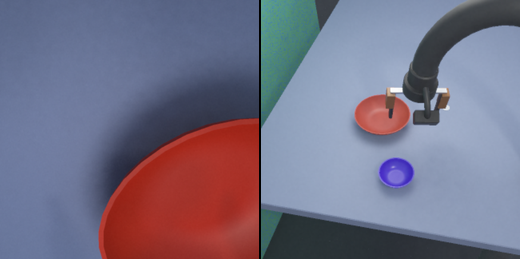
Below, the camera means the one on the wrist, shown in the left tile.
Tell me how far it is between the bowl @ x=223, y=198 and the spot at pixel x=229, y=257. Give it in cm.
5.3
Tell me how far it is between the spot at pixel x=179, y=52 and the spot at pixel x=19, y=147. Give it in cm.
11.0
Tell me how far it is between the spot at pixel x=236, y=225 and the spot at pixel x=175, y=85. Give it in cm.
13.0
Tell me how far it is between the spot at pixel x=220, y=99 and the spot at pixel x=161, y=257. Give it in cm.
12.7
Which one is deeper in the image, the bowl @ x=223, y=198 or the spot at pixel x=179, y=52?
bowl @ x=223, y=198
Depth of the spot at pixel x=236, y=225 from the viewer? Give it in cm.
23.5
